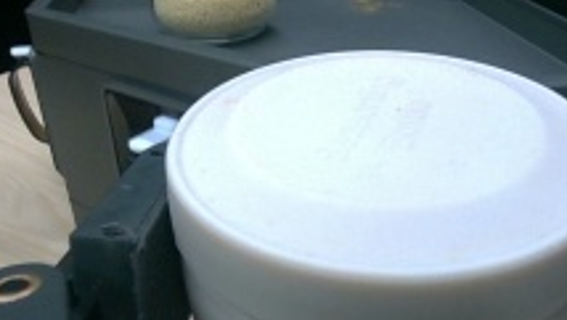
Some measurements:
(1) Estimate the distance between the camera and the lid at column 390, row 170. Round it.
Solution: 7 centimeters.
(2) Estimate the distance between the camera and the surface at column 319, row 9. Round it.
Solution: 34 centimeters.
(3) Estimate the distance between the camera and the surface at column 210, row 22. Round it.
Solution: 27 centimeters.
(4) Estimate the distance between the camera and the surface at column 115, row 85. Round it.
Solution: 26 centimeters.
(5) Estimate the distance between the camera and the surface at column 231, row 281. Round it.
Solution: 6 centimeters.
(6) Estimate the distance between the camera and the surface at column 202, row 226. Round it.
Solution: 6 centimeters.
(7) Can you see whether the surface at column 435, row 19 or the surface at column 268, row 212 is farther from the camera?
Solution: The surface at column 435, row 19.
